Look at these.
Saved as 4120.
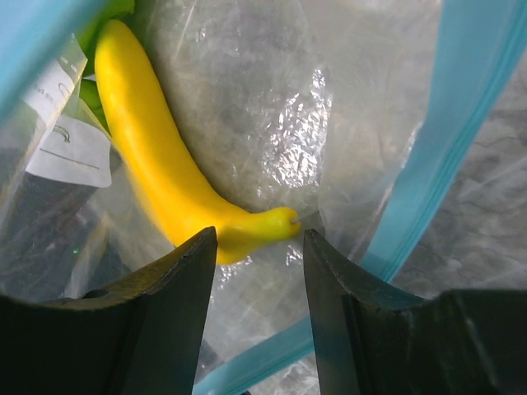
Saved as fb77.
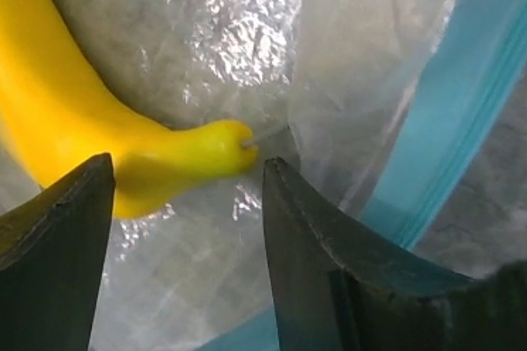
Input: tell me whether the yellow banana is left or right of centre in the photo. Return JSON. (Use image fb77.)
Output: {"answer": "left"}
